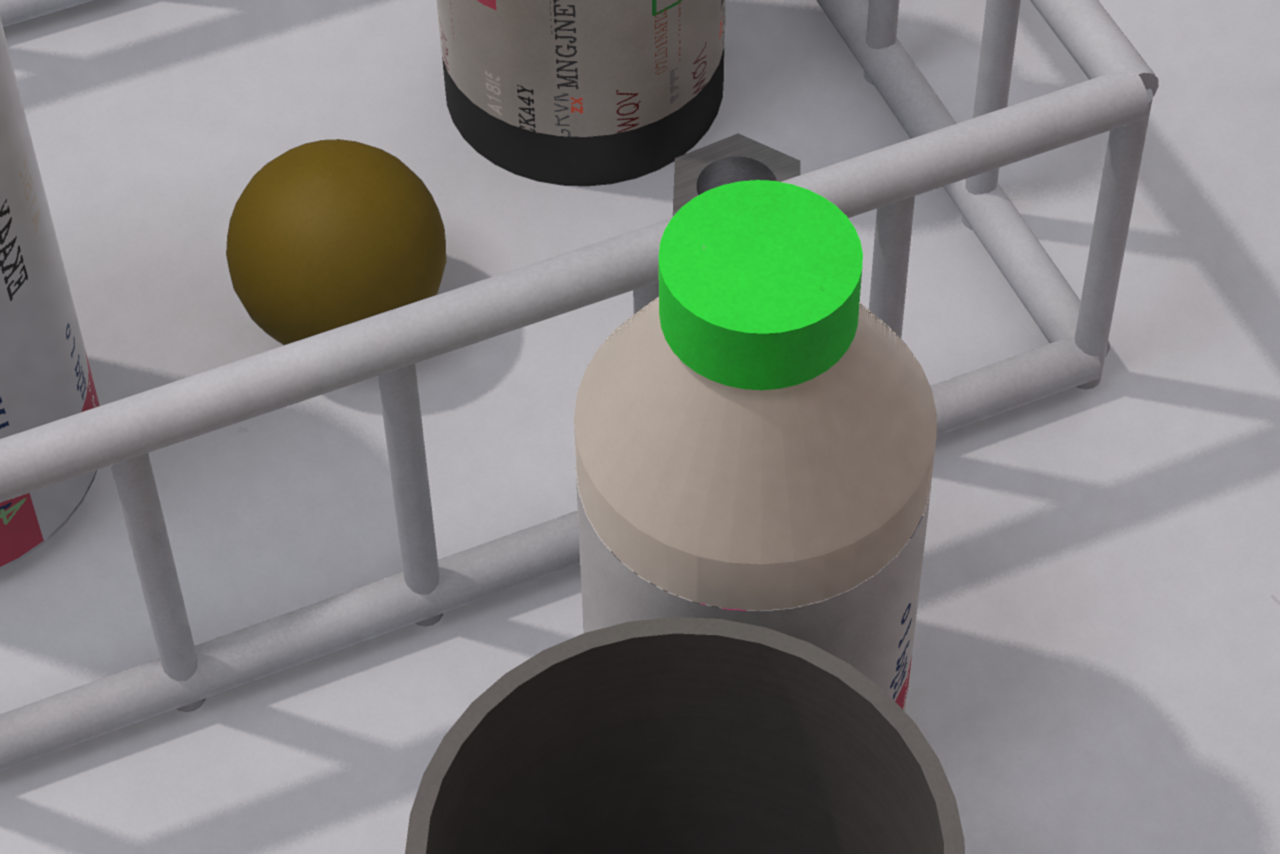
The range offset of the ball at (333, 239) beyond the bottle at (759, 439) is 11.3 cm.
Looking at the surface at (1012, 325) and the surface at (579, 266), what sits nearer the lens is the surface at (579, 266).
distance from the bottle at (759, 439) to the surface at (666, 367) is roughly 1.8 cm
The depth of the surface at (285, 661) is 51.9 cm.
Along the camera's viewing axis, the surface at (666, 367) is 43.1 cm out.
The surface at (361, 254) is at a depth of 54.1 cm.
The distance between the lens and the surface at (224, 191) is 60.0 cm.
